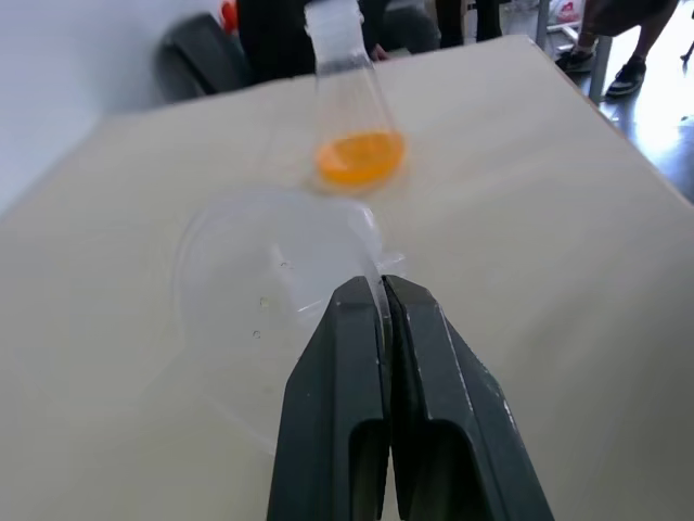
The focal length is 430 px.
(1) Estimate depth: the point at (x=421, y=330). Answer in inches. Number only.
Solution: 2.8
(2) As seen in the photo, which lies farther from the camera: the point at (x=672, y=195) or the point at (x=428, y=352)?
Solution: point at (x=672, y=195)
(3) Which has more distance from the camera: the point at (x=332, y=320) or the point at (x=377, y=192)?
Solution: point at (x=377, y=192)
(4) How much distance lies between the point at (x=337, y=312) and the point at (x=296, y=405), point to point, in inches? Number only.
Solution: 0.7
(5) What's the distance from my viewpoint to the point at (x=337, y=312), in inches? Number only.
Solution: 2.9
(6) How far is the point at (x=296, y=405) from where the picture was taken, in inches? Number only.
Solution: 2.5
